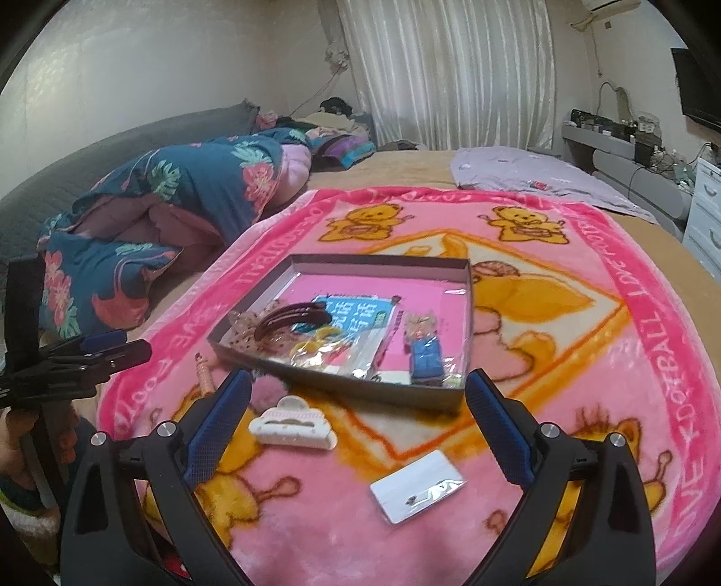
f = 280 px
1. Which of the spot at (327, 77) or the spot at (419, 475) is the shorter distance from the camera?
the spot at (419, 475)
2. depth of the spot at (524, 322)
~29.9 cm
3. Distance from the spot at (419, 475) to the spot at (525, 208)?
~67.9 cm
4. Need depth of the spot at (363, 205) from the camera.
~73.4 cm
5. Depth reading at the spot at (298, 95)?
~226.1 cm
